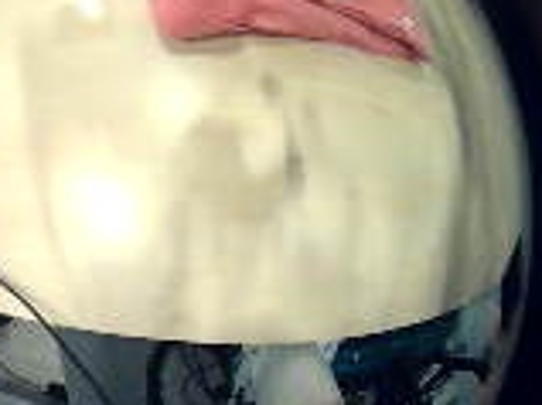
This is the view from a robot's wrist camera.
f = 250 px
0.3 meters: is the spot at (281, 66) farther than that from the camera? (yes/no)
no
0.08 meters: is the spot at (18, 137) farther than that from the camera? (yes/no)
yes
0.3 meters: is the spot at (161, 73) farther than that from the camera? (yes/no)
no
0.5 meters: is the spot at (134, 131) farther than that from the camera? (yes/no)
no
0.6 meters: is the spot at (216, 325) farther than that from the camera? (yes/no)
no
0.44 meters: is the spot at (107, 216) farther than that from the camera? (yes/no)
no
